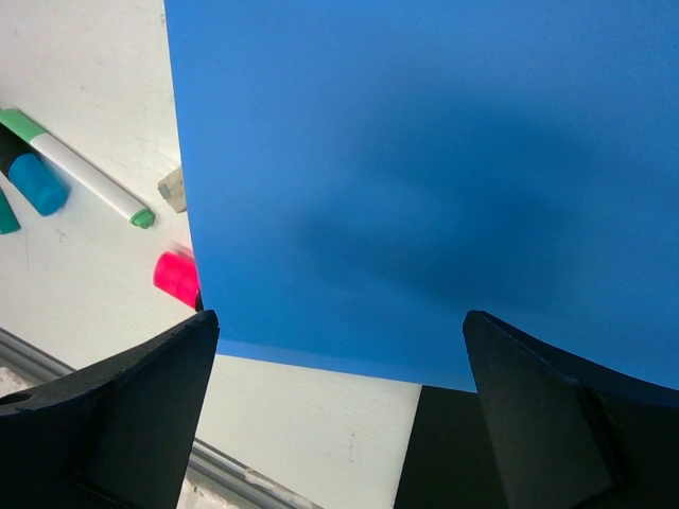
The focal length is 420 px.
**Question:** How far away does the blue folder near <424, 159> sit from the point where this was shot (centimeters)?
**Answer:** 17.2 cm

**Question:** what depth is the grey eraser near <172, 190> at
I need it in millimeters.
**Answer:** 231 mm

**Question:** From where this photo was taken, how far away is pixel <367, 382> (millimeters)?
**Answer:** 236 mm

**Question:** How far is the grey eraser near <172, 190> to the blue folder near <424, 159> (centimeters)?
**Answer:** 14.2 cm

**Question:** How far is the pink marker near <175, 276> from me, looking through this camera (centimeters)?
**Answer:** 24.5 cm

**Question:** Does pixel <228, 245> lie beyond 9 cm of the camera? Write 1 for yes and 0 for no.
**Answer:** 1

